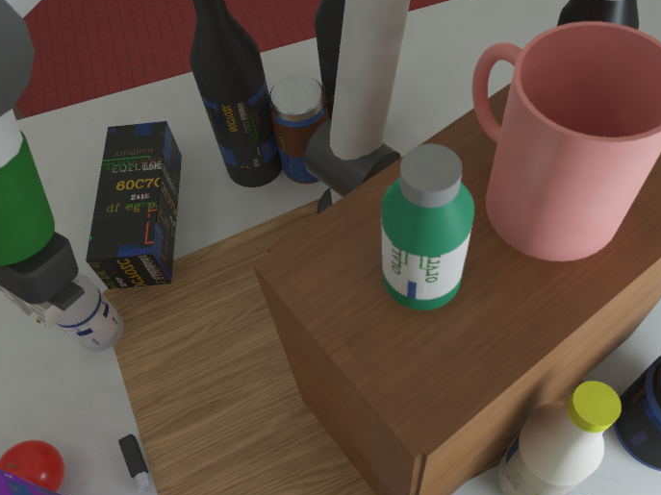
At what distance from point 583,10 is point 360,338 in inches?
9.19

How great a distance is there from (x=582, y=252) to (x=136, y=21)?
228.7 centimetres

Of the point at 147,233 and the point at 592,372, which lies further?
the point at 147,233

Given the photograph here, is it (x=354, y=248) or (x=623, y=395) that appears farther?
(x=623, y=395)

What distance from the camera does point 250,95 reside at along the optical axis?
27.36 inches

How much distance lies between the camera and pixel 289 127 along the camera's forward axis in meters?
0.723

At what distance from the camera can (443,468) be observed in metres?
0.428

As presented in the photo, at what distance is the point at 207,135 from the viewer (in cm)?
87.6

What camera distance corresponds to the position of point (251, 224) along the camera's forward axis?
0.793m

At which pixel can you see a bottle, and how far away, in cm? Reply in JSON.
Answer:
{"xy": [425, 228], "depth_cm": 32.4}

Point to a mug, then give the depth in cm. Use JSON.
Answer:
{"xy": [564, 169], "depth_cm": 33.2}

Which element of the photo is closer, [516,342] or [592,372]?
[516,342]

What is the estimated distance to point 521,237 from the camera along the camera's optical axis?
1.306 ft

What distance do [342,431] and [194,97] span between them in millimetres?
566

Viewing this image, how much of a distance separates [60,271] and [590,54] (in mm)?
343

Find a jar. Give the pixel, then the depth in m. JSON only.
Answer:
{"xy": [296, 121], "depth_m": 0.720}

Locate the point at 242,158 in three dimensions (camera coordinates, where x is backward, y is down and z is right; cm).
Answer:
(-77.2, -10.9, -10.6)

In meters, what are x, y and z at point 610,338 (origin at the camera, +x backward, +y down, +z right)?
(-0.554, 0.079, 0.243)

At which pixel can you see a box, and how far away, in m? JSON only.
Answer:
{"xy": [136, 207], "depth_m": 0.732}

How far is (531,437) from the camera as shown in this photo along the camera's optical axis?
0.488m

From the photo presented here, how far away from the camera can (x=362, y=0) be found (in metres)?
0.520
